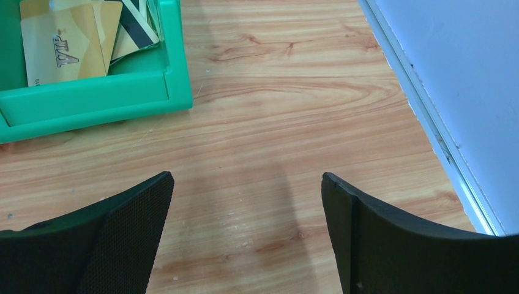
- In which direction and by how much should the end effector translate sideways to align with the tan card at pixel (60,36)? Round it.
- left: 0.14 metres
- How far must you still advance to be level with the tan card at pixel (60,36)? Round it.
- about 0.11 metres
